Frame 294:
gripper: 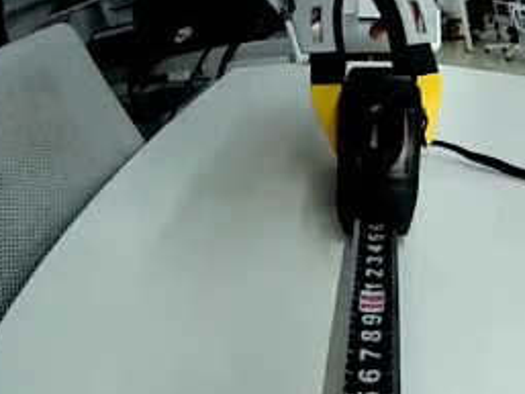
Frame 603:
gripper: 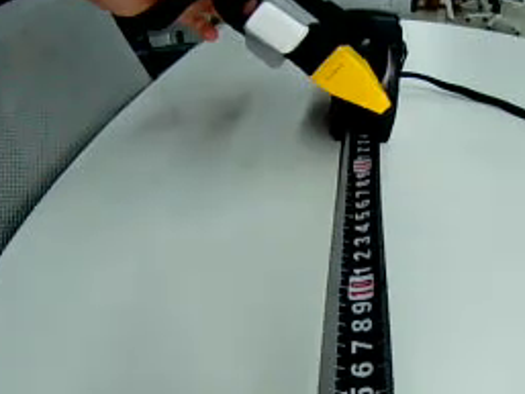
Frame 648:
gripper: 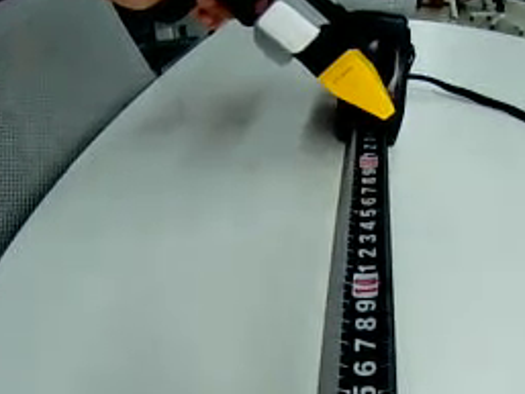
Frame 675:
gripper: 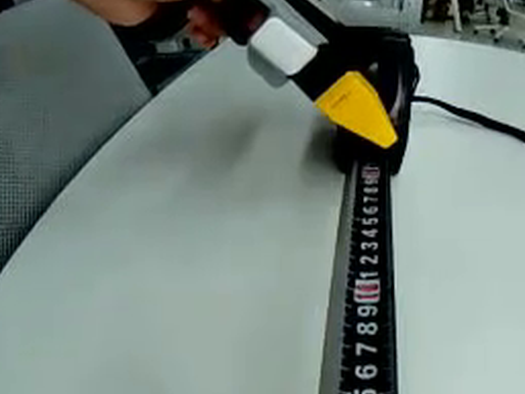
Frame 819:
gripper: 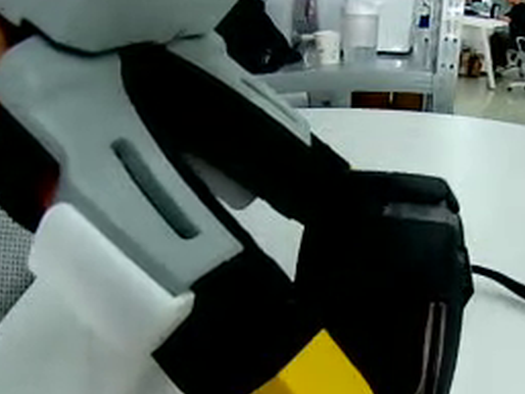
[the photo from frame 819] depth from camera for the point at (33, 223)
84 mm
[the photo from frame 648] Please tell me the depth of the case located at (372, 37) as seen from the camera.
263 mm
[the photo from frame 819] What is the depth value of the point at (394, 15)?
1013 mm
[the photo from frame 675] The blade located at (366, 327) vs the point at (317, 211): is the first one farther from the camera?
no
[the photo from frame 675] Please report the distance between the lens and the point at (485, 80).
435 mm
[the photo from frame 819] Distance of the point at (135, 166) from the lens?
89 mm
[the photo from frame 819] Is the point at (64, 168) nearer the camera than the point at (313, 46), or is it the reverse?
the point at (64, 168)
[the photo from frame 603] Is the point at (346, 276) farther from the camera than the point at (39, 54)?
no
